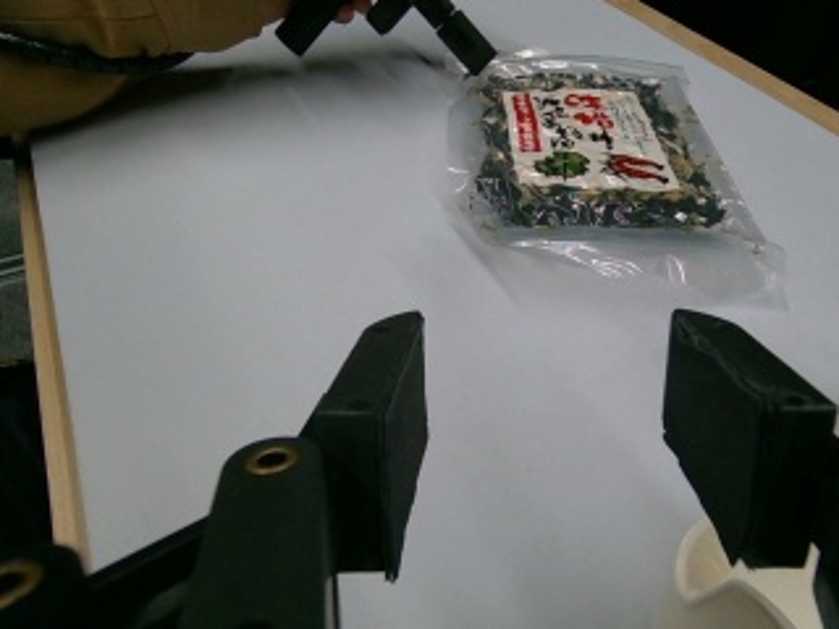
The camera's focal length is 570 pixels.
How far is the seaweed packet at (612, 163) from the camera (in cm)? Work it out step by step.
True span ≈ 19.0 cm
Endpoints: (452, 123), (739, 196)
Apparent span = sqrt((739 - 452)^2 + (196 - 123)^2) = 296 px
Depth = focal length * true span / apparent span = 570 * 19.0 / 296 = 36.6 cm
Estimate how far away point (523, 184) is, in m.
0.327
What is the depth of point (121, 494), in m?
0.215
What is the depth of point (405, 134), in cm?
38.7
